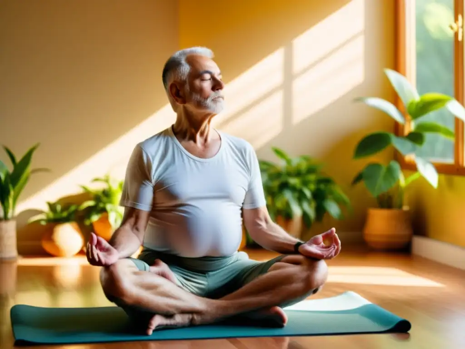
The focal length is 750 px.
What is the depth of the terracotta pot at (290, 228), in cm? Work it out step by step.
Edge pixels: (276, 221), (302, 221)
Physical size: about 20.0 cm
Size in pixels = 302 - 276 = 26 px
Distance = focal length * physical size / size in pixels = 750 * 20.0 / 26 = 576.9 cm
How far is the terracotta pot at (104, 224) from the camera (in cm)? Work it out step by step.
Edge pixels: (101, 215), (109, 239)
Physical size: about 19.3 cm
Size in pixels = sqrt((109 - 101)^2 + (239 - 215)^2) = 25 px
Distance = focal length * physical size / size in pixels = 750 * 19.3 / 25 = 579.0 cm
